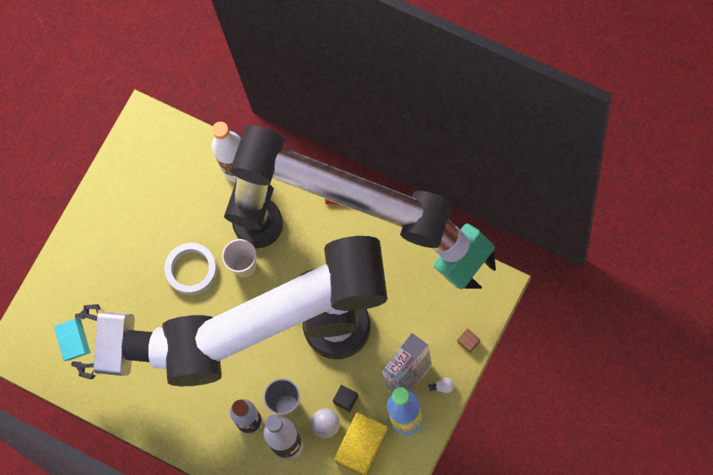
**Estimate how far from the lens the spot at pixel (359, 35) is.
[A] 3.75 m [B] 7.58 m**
A

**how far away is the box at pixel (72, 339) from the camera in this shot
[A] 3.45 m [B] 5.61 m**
A

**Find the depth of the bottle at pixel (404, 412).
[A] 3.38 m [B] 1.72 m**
A

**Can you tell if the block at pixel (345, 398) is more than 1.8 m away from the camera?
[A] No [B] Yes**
B

